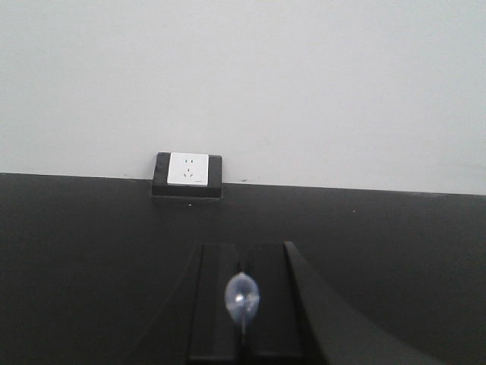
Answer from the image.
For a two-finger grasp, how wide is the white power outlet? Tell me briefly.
Around 8.5 cm across.
